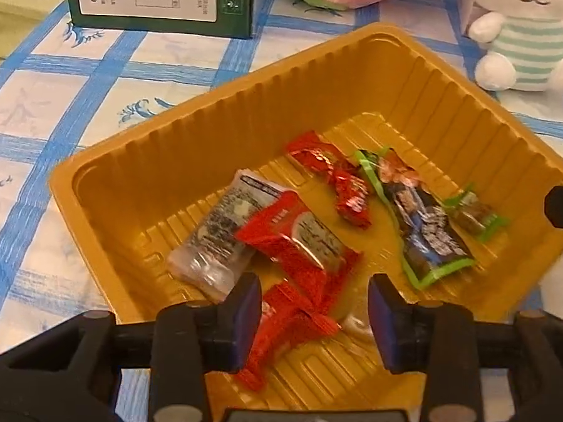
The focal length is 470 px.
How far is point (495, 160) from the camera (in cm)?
31.3
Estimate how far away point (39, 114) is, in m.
0.349
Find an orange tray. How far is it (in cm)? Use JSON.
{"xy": [131, 196], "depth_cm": 27.3}
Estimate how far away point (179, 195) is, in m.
0.298
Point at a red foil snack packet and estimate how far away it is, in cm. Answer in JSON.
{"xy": [288, 233], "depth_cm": 25.7}
